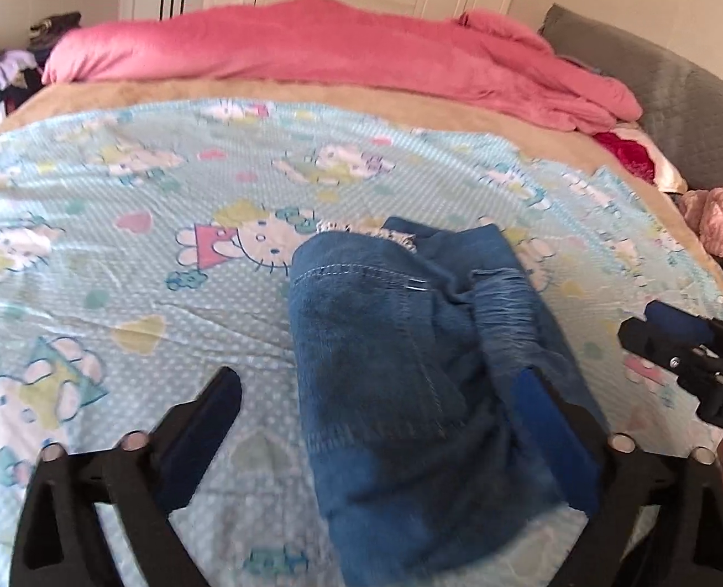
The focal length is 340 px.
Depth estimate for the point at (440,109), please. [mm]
Approx. 597 millimetres
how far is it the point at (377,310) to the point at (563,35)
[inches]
Approx. 87.0 inches
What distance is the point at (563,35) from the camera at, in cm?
Approx. 128.8 centimetres
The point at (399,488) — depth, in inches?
Approx. 4.1 inches
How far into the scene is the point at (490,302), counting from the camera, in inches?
Approx. 7.0 inches
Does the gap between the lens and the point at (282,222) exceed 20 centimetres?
Yes
